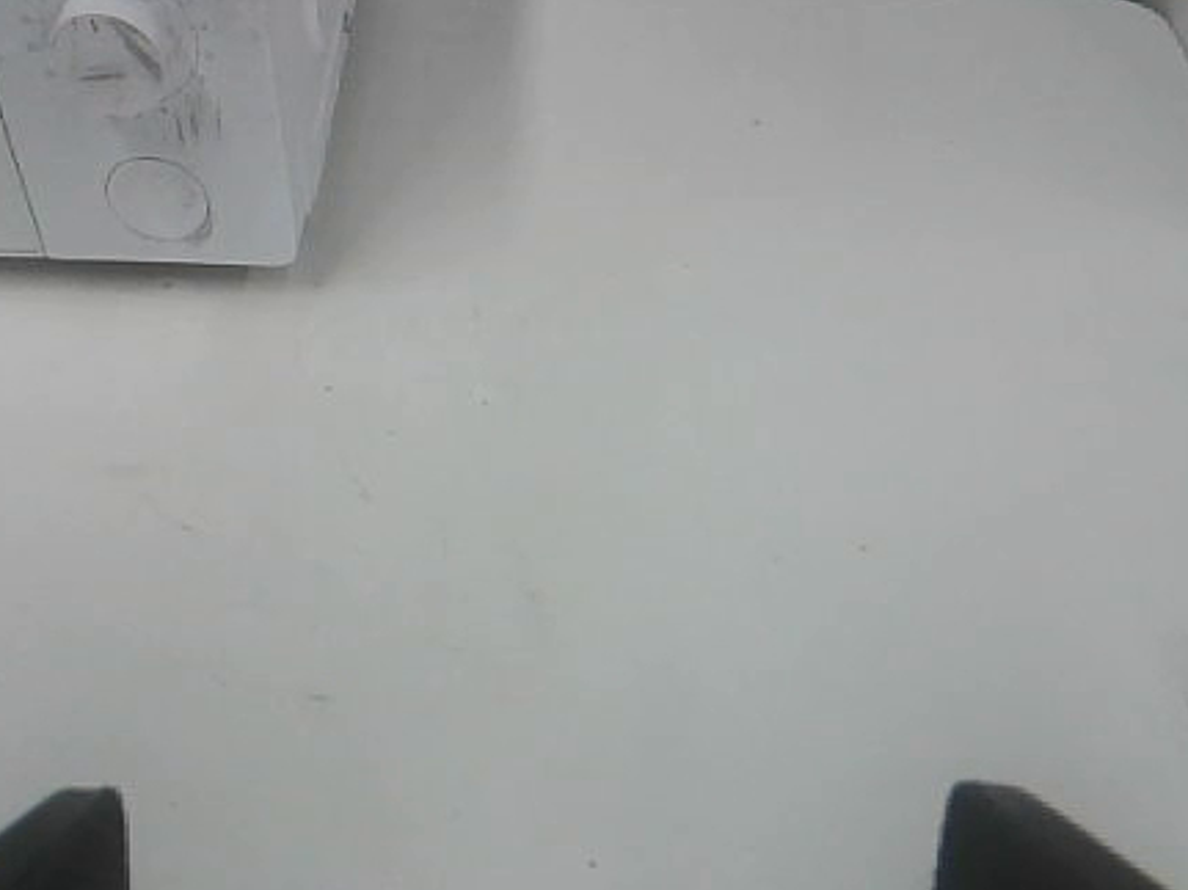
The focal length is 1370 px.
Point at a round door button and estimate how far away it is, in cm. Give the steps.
Position in the image: (158, 197)
Opposite edges: (108, 199), (208, 199)
Span in pixels = 208 − 108 = 100 px
Real span ≈ 3.5 cm
Distance = focal length × real span / span in pixels = 1370 × 3.5 / 100 = 48.0 cm
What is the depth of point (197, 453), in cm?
48.1
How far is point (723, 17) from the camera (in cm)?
67.2
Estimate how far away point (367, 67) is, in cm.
63.5
